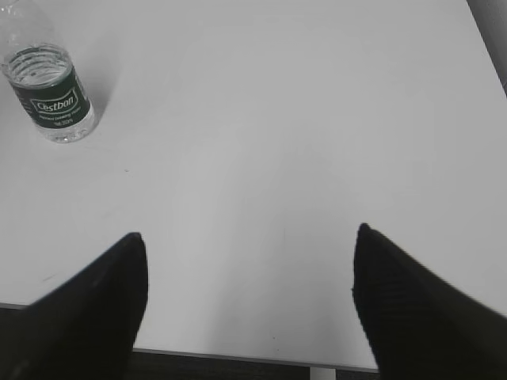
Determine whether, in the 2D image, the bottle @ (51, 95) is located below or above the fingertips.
above
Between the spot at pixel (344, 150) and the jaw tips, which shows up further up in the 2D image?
the spot at pixel (344, 150)
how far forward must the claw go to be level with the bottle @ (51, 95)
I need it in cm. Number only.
26.4
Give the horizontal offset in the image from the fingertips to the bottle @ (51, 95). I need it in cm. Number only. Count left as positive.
17.8
